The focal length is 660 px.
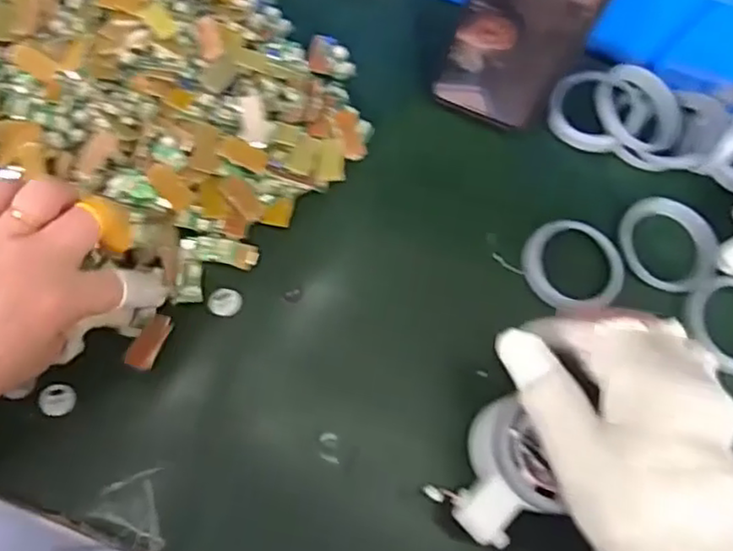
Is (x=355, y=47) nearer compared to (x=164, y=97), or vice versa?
(x=164, y=97)

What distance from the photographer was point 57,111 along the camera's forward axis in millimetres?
377

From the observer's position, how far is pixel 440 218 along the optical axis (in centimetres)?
42.6

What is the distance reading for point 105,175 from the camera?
382 mm

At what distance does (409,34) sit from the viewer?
0.46 metres

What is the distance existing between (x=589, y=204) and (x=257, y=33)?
25.2 cm

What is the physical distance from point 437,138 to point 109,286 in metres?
0.23

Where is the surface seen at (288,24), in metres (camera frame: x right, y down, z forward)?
(-0.056, -0.181, 0.455)

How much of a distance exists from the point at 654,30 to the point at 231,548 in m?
0.42

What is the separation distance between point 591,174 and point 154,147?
0.954 ft

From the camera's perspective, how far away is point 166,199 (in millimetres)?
389

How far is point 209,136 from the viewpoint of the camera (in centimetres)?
39.9

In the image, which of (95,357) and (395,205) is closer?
(95,357)

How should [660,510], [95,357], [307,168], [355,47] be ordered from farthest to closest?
1. [355,47]
2. [307,168]
3. [95,357]
4. [660,510]

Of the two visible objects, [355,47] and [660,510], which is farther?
[355,47]

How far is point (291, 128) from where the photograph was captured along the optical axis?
16.44 inches

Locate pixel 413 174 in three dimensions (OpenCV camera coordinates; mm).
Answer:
(30, -67, 428)

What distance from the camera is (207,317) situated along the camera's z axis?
0.39m

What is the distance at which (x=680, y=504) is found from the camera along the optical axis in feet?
0.95

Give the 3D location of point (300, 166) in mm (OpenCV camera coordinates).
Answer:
(-43, -70, 412)

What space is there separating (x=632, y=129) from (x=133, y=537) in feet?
1.31

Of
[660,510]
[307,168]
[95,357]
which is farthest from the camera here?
[307,168]

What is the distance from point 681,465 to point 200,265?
0.26 m
